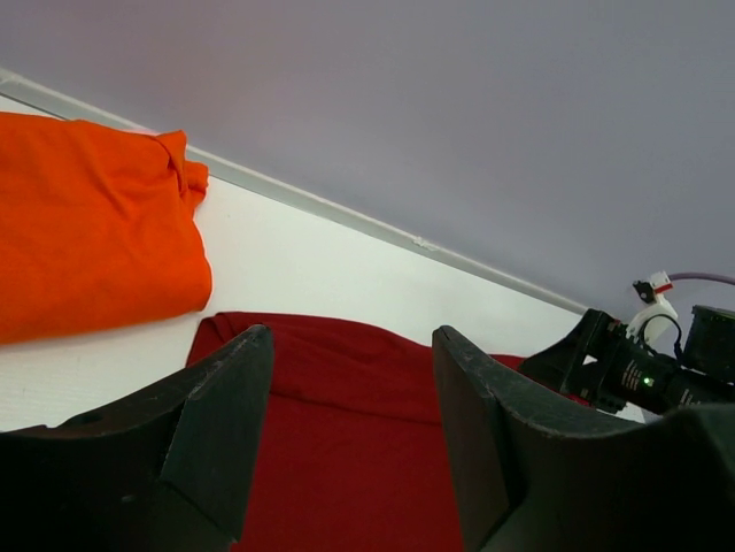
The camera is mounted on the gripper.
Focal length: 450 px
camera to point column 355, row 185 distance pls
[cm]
It's 62.1 cm away.
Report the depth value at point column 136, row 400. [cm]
Around 8.4 cm.
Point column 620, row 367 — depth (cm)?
About 48.0 cm from the camera.
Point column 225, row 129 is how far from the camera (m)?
Roughly 0.536 m from the viewpoint.
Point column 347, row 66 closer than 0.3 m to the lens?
No.
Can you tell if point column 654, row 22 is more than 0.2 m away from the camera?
Yes.
